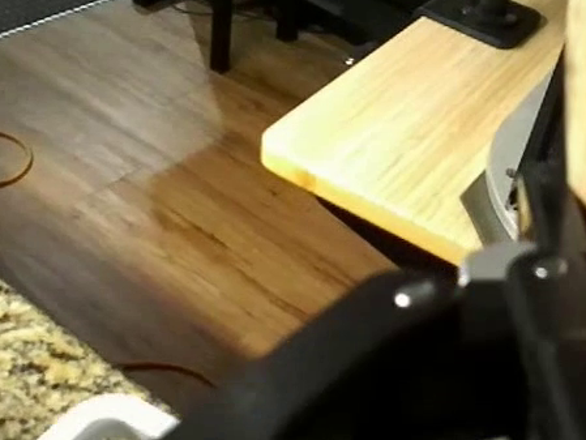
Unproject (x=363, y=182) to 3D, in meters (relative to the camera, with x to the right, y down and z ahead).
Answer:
(0.045, -0.024, 0.601)

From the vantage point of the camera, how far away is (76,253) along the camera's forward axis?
1803mm

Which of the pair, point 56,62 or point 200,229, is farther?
point 56,62

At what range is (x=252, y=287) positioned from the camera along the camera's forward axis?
1.771 metres

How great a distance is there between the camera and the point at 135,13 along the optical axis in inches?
95.90

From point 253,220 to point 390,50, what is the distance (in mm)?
1203

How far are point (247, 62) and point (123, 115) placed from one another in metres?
0.357

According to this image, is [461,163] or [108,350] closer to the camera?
[461,163]

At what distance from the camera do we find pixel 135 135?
2.080 metres

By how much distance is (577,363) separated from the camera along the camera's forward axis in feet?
0.318

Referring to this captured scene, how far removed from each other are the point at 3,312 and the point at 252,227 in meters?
1.360

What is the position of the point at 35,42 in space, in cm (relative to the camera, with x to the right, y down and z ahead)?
(-57.4, -40.9, 229.0)

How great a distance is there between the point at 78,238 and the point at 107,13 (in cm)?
80.1

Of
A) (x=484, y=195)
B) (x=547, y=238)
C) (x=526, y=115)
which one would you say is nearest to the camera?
(x=547, y=238)

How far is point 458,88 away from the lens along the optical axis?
692 millimetres

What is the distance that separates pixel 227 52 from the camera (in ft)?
7.511

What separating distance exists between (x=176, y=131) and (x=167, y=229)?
30.9 cm

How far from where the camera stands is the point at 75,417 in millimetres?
289

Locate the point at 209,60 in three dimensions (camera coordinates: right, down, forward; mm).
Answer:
(-192, -379, 2311)

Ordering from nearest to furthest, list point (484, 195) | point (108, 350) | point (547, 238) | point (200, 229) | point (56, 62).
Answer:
point (547, 238), point (484, 195), point (108, 350), point (200, 229), point (56, 62)

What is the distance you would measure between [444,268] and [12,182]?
147.8 centimetres

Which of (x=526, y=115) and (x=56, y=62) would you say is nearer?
(x=526, y=115)

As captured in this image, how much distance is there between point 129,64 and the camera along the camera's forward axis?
226.7 cm
